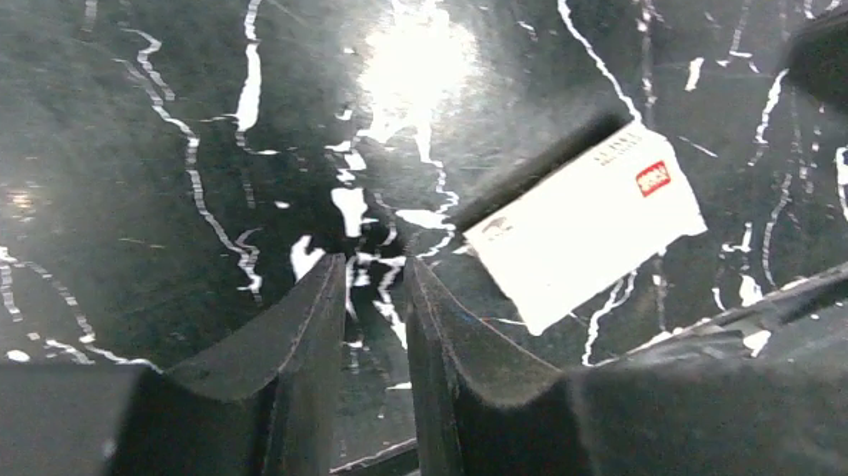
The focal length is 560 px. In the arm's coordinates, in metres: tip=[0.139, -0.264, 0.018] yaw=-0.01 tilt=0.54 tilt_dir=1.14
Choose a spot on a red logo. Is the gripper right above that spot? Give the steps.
Red logo: pixel (652, 177)
Where the gripper would land: (369, 263)
Gap right in the image ≈ 0.068 m
Gap up in the image ≈ 0.028 m
Image right, in the arm's axes = (cos(yaw), sin(yaw)) = (cos(-0.01), sin(-0.01)) = (1.000, -0.010)
Image up, in the arm's axes = (-sin(yaw), cos(yaw)) = (0.010, 1.000)
Move = gap right × image right + gap up × image up = 0.068 × (1.000, -0.010) + 0.028 × (0.010, 1.000) = (0.068, 0.027) m
Goal = tip + move = (0.139, -0.264) + (0.068, 0.027) = (0.207, -0.237) m
Distance to move = √(0.068² + 0.027²) = 0.073 m
Lined up (within 0.02 m)? 0.073 ≥ 0.02, so no
